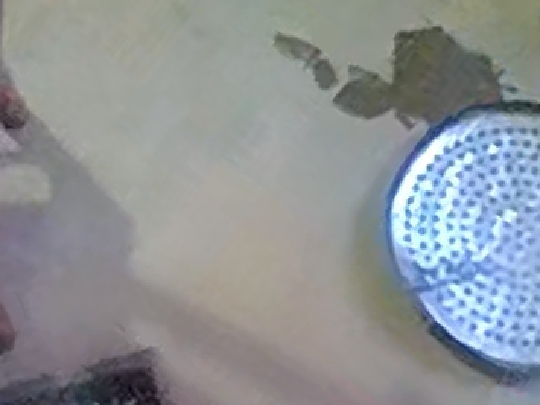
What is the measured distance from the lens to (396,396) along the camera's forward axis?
4.814 ft

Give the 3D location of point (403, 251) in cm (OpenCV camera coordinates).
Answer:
(19.1, 7.0, 147.9)

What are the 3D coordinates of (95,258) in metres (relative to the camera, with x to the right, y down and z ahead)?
(-0.244, 0.078, 1.457)

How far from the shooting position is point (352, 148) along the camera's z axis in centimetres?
154.6

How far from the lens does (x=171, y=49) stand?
5.395 feet

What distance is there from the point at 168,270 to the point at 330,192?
0.263 metres

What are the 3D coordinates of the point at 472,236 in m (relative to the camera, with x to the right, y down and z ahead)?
(0.291, 0.049, 1.490)

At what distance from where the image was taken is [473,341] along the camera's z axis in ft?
4.685

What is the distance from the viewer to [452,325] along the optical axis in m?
1.436

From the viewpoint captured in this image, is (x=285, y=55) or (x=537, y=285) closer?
(x=537, y=285)

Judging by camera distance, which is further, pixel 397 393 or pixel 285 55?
pixel 285 55

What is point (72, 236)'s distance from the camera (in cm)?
143.6

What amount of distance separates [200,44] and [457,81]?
0.407m

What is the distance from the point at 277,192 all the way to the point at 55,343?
15.08 inches

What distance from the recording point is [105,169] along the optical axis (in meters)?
1.543

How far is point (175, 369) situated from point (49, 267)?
22.8 centimetres

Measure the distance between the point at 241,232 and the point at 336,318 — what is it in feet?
0.615

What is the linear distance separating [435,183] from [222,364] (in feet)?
1.326

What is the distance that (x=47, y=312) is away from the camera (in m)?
1.442

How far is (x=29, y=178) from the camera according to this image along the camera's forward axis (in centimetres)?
146.5
